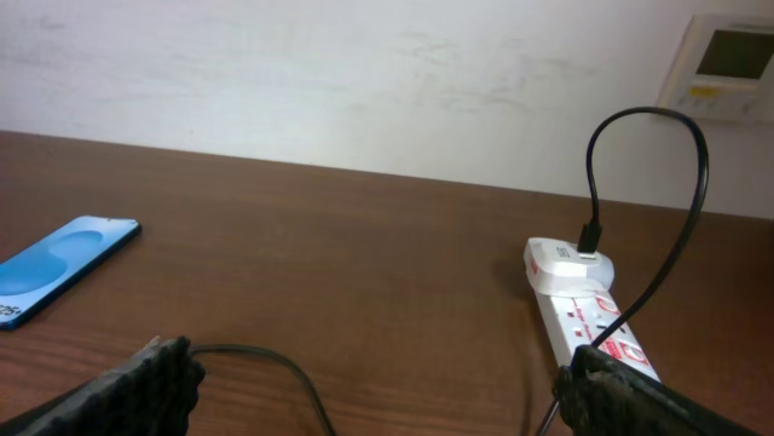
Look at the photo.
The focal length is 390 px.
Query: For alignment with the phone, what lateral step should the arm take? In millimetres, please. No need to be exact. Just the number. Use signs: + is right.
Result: -308
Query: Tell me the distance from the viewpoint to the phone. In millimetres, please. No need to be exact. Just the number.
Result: 350
